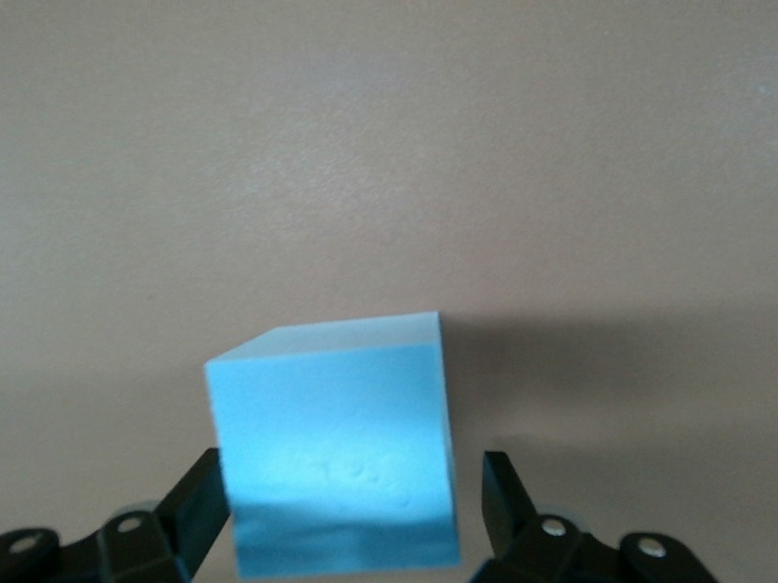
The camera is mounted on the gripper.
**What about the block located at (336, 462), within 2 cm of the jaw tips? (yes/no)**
No.

